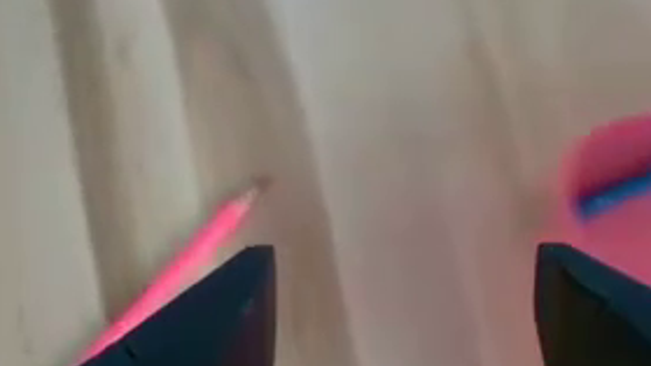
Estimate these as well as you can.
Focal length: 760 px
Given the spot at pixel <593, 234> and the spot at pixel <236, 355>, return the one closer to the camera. the spot at pixel <236, 355>
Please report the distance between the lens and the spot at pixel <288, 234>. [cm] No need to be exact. 28 cm
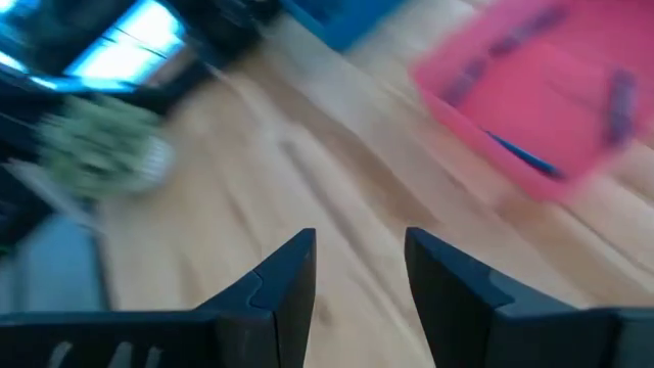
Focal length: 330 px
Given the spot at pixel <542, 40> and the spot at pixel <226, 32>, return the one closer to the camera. the spot at pixel <542, 40>
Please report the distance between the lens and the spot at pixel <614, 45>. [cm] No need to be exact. 34 cm
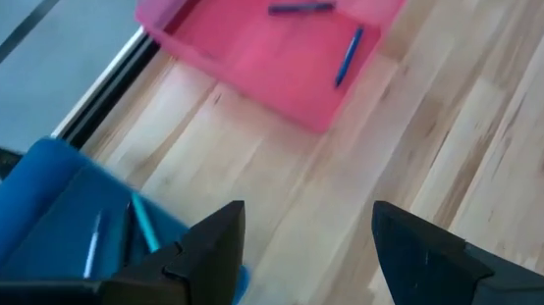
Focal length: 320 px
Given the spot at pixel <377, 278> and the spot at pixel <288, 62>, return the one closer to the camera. the spot at pixel <377, 278>
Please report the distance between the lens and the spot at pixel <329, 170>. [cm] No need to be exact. 36 cm
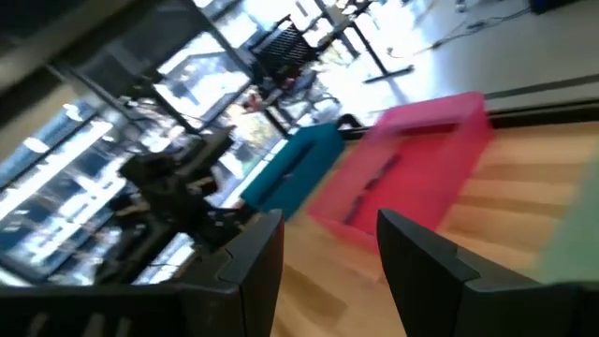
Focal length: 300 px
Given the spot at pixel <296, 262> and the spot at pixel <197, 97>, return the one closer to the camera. the spot at pixel <296, 262>
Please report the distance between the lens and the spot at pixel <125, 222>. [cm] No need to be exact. 54 cm
